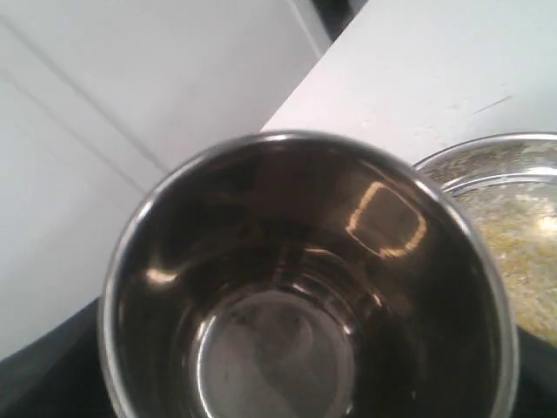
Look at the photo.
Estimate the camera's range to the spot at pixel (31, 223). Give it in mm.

791 millimetres

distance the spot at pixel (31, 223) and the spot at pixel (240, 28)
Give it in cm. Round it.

59 centimetres

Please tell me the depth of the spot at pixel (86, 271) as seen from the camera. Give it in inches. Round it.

35 inches

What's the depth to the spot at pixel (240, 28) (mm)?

965 millimetres

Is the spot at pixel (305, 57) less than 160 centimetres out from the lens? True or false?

true

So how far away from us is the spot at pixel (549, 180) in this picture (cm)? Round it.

32 centimetres

